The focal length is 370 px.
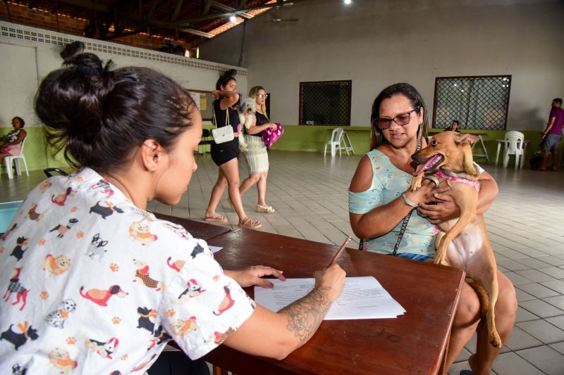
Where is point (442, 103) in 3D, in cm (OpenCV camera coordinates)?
(471, -248, 1075)

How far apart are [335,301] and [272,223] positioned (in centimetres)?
336

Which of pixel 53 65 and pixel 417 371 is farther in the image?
pixel 53 65

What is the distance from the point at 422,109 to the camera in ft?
6.15

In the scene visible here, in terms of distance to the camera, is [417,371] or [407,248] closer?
[417,371]

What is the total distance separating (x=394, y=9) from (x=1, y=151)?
1088 cm

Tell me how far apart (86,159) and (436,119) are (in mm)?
11395

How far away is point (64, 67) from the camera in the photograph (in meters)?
0.82

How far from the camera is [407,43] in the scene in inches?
434

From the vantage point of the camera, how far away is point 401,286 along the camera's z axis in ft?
3.97

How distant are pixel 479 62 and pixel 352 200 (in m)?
10.3

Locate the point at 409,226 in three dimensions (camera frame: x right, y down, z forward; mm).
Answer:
(614, 187, 1768)

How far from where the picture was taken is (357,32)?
11805 mm

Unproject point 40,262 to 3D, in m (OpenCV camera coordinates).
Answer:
(-0.46, 0.14, 0.70)

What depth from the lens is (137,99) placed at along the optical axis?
0.79 meters

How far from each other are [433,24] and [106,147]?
11.8m

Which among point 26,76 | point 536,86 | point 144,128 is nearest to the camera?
point 144,128

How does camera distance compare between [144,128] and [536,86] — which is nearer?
[144,128]

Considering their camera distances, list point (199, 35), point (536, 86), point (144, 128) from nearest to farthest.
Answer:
point (144, 128) → point (536, 86) → point (199, 35)

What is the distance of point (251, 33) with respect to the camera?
13.6m

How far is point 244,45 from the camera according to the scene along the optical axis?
546 inches

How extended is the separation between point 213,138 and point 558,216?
4.60 m

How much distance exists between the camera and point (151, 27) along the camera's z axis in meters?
11.5
